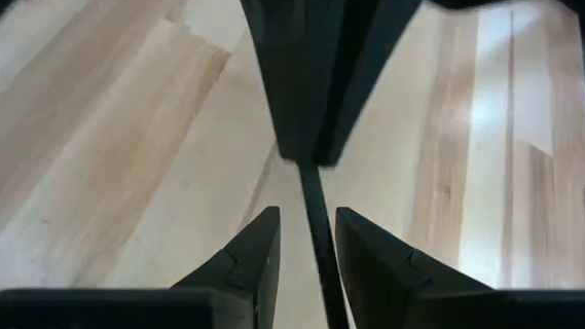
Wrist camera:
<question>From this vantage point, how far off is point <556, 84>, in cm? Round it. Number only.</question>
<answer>33</answer>
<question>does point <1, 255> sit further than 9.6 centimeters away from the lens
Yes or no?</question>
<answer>yes</answer>
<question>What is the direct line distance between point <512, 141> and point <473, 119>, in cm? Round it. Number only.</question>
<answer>4</answer>
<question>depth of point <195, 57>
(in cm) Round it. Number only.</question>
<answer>19</answer>
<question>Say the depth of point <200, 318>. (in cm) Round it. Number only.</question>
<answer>4</answer>
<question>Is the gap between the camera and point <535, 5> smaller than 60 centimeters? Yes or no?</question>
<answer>yes</answer>
